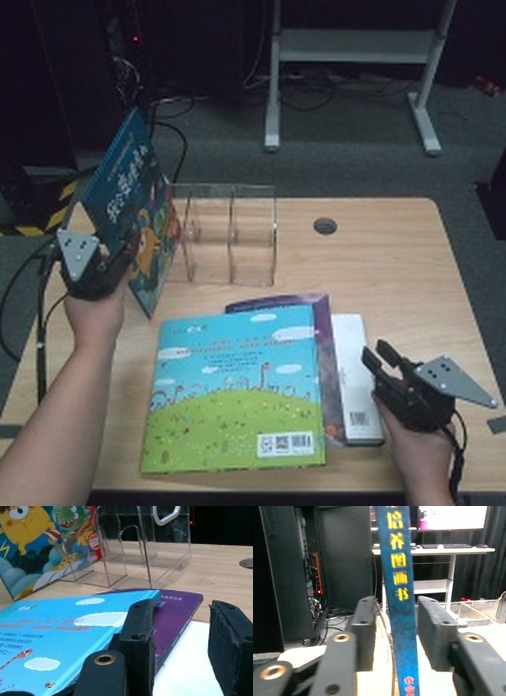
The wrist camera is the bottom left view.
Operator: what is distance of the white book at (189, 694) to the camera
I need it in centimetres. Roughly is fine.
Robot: ~16 cm
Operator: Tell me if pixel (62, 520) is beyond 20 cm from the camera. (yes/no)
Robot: yes
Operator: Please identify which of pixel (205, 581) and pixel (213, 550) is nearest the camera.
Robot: pixel (205, 581)
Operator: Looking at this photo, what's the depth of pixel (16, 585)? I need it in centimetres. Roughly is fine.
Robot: ~44 cm
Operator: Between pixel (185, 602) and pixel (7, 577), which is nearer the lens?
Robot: pixel (185, 602)
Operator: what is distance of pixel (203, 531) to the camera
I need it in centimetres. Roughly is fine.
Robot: ~200 cm
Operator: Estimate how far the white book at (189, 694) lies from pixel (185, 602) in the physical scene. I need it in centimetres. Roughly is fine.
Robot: ~11 cm
